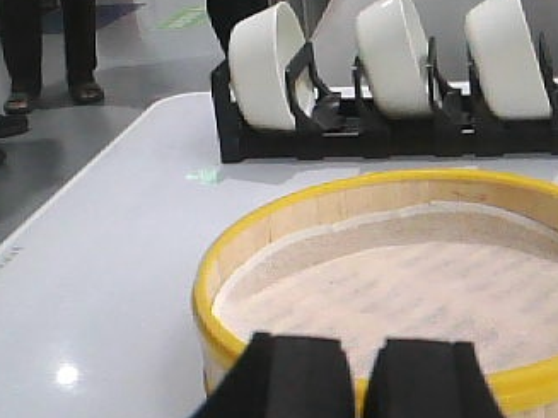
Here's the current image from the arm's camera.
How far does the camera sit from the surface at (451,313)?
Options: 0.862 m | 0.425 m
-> 0.425 m
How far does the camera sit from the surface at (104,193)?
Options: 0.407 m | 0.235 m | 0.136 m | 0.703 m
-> 0.703 m
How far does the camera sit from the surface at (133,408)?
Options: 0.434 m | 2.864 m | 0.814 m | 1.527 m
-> 0.434 m
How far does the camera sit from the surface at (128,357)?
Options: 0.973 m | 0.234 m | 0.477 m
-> 0.477 m
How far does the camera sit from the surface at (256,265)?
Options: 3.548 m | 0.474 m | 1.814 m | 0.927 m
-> 0.474 m
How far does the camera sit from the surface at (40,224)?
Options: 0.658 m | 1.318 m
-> 0.658 m
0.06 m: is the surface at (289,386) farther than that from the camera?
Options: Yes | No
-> Yes
